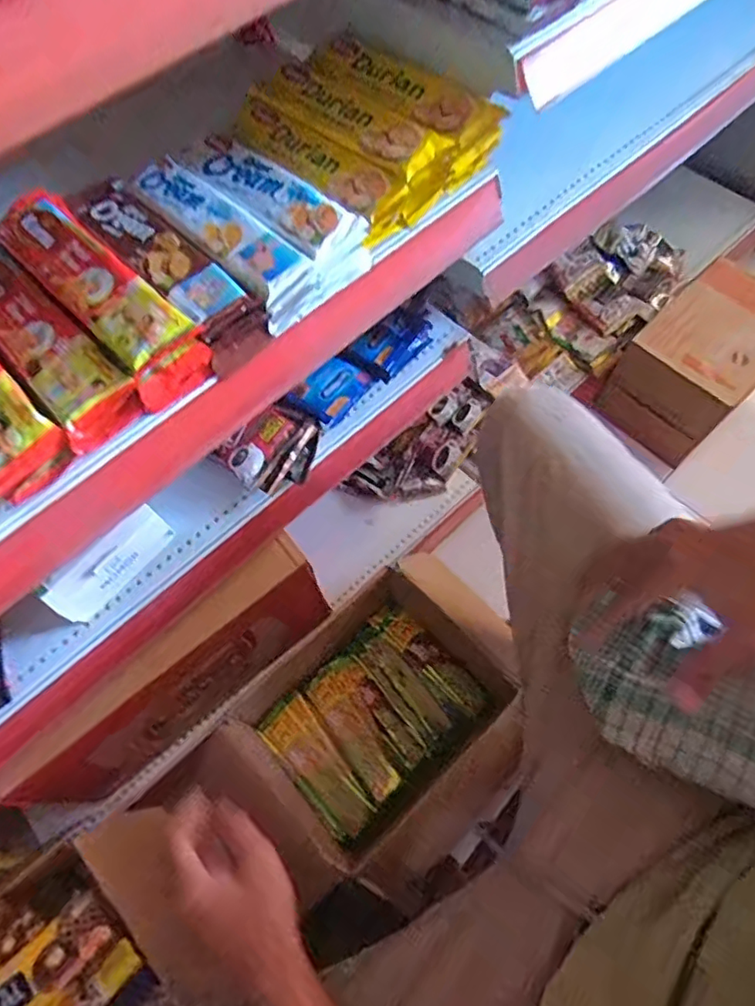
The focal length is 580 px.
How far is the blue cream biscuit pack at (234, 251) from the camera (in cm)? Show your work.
Edges: (149, 165), (293, 300)
Physical size ≈ 15.7 cm
Apparent size = √((293 - 149)² + (300 - 165)²) = 197 px
Distance = focal length · physical size / apparent size = 580 · 15.7 / 197 = 46.2 cm
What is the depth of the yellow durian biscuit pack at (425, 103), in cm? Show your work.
Edges: (341, 35), (485, 163)
Physical size ≈ 17.0 cm
Apparent size = √((485 - 341)² + (163 - 35)²) = 193 px
Distance = focal length · physical size / apparent size = 580 · 17.0 / 193 = 51.1 cm
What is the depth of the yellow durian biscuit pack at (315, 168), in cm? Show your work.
Edges: (234, 126), (396, 214)
Physical size ≈ 15.6 cm
Apparent size = √((396 - 234)² + (214 - 126)²) = 184 px
Distance = focal length · physical size / apparent size = 580 · 15.6 / 184 = 49.2 cm
